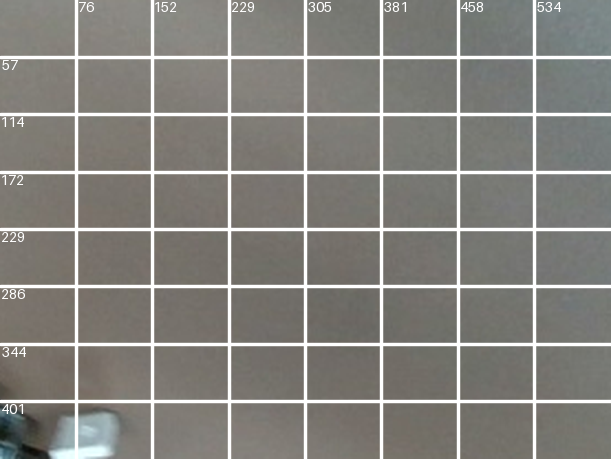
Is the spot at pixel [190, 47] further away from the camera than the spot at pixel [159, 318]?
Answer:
No
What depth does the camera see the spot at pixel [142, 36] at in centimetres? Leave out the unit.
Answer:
31.7
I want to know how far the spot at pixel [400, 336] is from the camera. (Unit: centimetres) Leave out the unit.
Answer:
39.5
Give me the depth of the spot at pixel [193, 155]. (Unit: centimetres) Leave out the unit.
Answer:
34.1
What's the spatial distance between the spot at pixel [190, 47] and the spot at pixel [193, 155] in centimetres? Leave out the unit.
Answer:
4.3
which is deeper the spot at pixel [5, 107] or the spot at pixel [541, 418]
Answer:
spot at pixel [541, 418]
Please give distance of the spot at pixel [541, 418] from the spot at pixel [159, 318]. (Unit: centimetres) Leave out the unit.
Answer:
19.6
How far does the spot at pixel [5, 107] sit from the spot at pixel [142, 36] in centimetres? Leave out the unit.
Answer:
5.9
